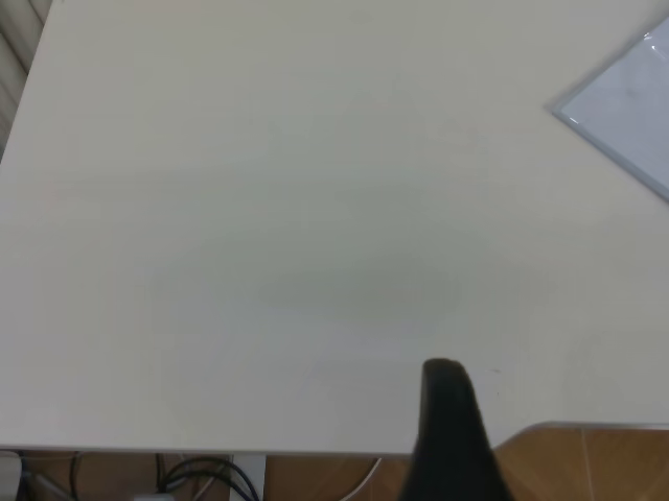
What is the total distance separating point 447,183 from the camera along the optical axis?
0.54 metres

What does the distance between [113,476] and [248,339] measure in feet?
2.96

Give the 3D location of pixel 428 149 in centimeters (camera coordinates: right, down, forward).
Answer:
(7.5, -9.4, 55.4)

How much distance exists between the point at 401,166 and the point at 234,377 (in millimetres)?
225

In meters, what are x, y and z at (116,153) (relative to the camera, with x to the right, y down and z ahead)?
(-0.195, -0.091, 0.559)

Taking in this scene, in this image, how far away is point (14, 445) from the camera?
445 mm

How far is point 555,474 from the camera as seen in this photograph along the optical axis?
1220mm

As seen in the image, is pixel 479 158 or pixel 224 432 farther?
pixel 479 158

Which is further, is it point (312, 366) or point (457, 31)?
point (457, 31)

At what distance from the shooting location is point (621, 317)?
0.48m

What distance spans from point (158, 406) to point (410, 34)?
406 mm

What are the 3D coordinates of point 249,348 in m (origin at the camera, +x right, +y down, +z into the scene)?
(-0.068, 0.067, 0.474)

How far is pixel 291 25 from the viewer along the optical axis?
0.62m

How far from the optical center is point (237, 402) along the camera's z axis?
0.45 metres

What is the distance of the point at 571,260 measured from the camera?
0.50 meters

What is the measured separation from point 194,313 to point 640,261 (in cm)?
34.5

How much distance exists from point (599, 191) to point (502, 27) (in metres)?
0.20

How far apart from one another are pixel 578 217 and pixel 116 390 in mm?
379

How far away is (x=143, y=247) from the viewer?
51.6 centimetres

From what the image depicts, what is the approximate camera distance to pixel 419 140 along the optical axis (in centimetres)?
55.9
